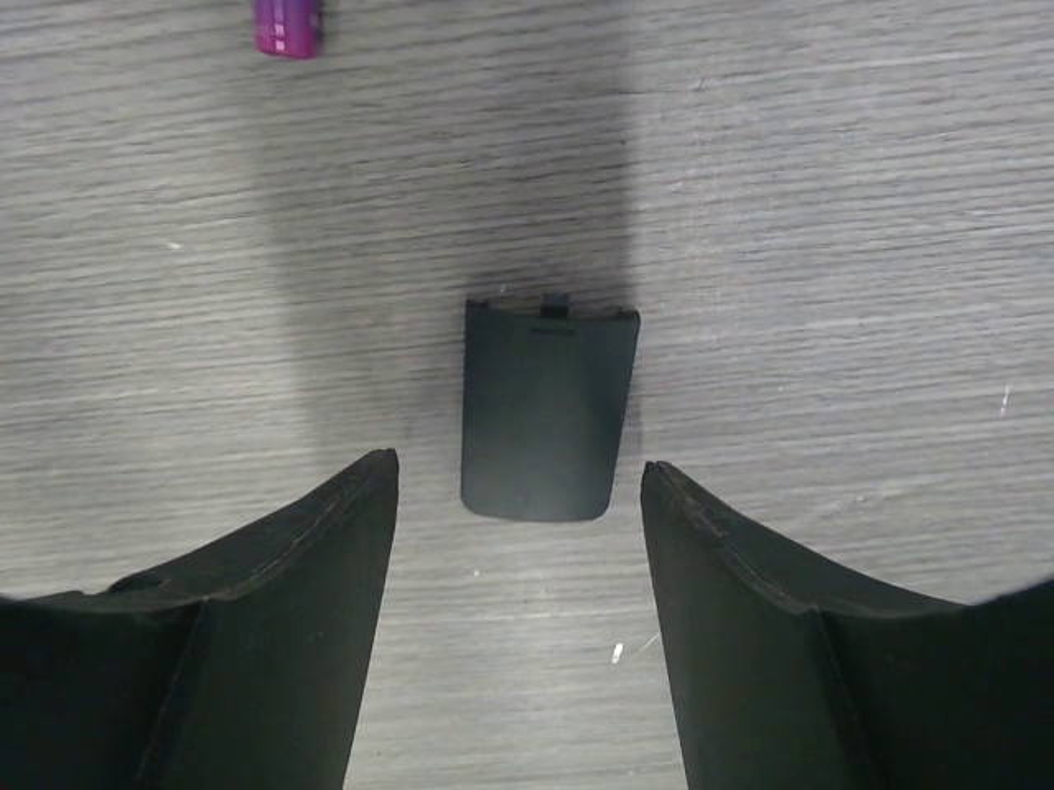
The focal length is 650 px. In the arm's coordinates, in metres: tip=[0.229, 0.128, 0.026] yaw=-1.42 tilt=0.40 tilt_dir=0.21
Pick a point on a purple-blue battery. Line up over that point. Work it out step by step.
Purple-blue battery: pixel (287, 23)
Spot straight below the gripper: (518, 456)
Error right in the picture ≈ -0.039 m
Error up in the picture ≈ 0.091 m
Picture right, in the arm's axes = (cos(yaw), sin(yaw)) = (cos(-1.42), sin(-1.42)) = (0.150, -0.989)
Picture up, in the arm's axes = (-sin(yaw), cos(yaw)) = (0.989, 0.150)
Move = error right × picture right + error up × picture up = -0.039 × (0.150, -0.989) + 0.091 × (0.989, 0.150) = (0.084, 0.052) m
New position = tip + move = (0.229, 0.128) + (0.084, 0.052) = (0.313, 0.180) m
Length of the move = √(0.084² + 0.052²) = 0.099 m
Lined up before moving (within 0.02 m)? 0.099 ≥ 0.02, so no
